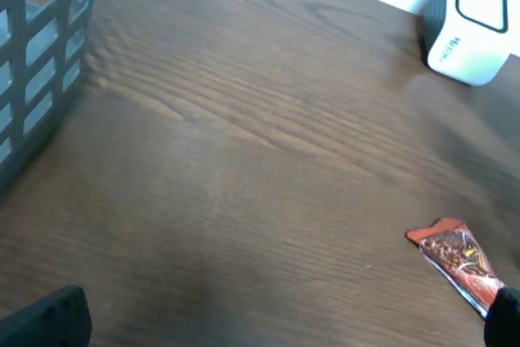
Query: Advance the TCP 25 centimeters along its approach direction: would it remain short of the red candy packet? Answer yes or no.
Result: No
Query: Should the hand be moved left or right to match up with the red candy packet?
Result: Right
